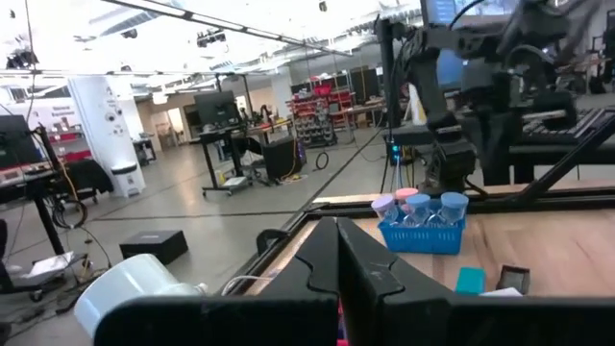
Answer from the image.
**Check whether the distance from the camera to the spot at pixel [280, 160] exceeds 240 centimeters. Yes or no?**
yes

